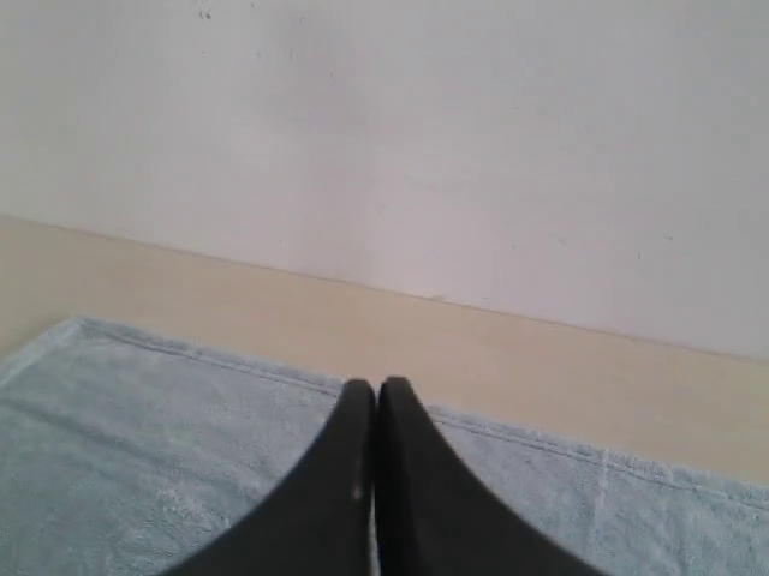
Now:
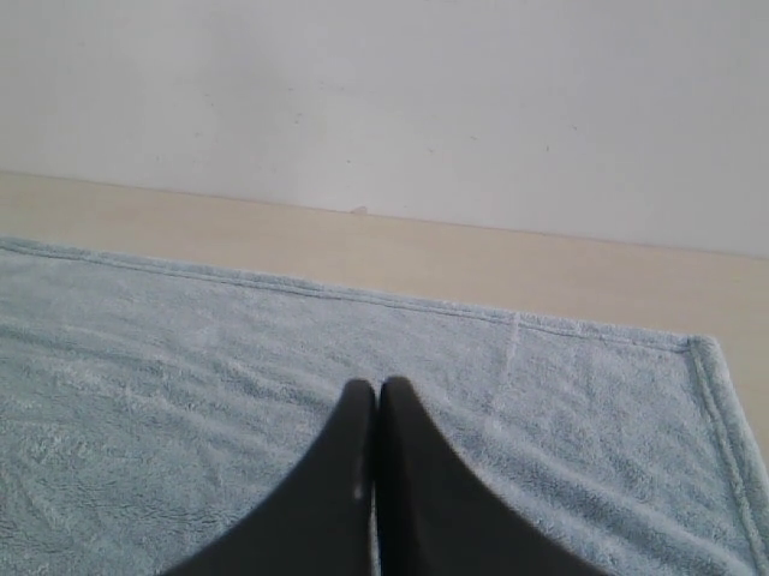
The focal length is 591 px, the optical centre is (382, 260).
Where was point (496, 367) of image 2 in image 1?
[584, 521]
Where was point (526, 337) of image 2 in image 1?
[615, 483]
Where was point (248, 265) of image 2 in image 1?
[333, 368]
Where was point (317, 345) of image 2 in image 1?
hidden
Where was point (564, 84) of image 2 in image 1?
[658, 203]
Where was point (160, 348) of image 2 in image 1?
[254, 471]
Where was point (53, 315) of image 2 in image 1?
[157, 422]
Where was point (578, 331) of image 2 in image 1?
[670, 479]
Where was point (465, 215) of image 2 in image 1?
[548, 315]
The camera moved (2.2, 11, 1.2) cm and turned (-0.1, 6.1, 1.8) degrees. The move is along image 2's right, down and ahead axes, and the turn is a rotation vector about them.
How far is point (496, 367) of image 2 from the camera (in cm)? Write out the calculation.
In image 1: (584, 521)
Lens distortion: small
Corrected for the turn = (584, 521) rotated by (0.1, -6.1, -1.8) degrees = (524, 507)
Shift in y = 507 − 367 = 140 px
Pixels from centre = 507 − 260 = 247 px
Depth = (focal length × move down − pixels from centre × move ahead) ÷ shift = (591 × 11 − 247 × 1.2) ÷ 140 = (6501 − 296.4) ÷ 140 = 6204.6 ÷ 140 = 44.3 cm
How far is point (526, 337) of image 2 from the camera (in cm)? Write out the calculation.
In image 1: (615, 483)
Lens distortion: small
Corrected for the turn = (615, 483) rotated by (0.1, -6.1, -1.8) degrees = (551, 468)
Shift in y = 468 − 337 = 131 px
Pixels from centre = 468 − 260 = 208 px
Depth = (focal length × move down − pixels from centre × move ahead) ÷ shift = (591 × 11 − 208 × 1.2) ÷ 131 = (6501 − 249.6) ÷ 131 = 6251.4 ÷ 131 = 47.7 cm
